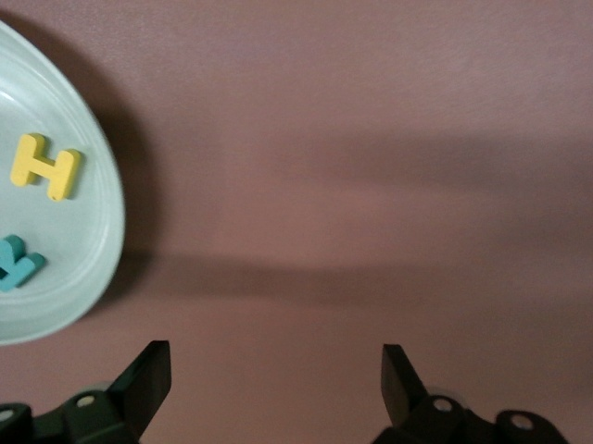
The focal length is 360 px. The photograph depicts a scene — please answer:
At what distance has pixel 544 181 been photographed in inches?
9.03

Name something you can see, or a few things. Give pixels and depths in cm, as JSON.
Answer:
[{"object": "plate", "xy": [94, 232], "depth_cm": 22.2}]

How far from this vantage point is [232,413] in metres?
0.285

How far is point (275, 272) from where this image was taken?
0.801 feet

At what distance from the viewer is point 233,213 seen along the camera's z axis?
0.229m

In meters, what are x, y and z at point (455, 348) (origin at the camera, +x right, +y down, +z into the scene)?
(0.119, 0.093, 0.271)

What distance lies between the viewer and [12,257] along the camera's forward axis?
221mm

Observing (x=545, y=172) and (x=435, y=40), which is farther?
(x=545, y=172)

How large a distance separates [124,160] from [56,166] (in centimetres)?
3.5

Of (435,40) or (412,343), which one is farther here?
(412,343)

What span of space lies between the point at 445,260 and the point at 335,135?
11.5 cm

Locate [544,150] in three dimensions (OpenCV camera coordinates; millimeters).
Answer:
(153, -47, 222)

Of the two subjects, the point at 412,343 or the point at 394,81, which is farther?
the point at 412,343

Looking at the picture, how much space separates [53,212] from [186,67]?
122mm

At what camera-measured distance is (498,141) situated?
21.9 centimetres

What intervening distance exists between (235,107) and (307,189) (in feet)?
0.210

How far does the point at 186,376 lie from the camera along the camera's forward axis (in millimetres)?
271

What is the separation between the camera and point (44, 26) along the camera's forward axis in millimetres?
190
